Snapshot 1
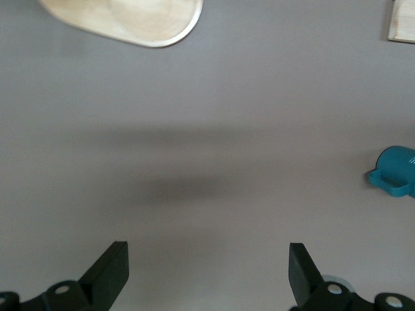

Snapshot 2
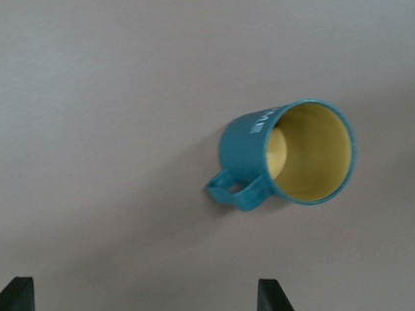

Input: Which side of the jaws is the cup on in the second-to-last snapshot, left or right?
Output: right
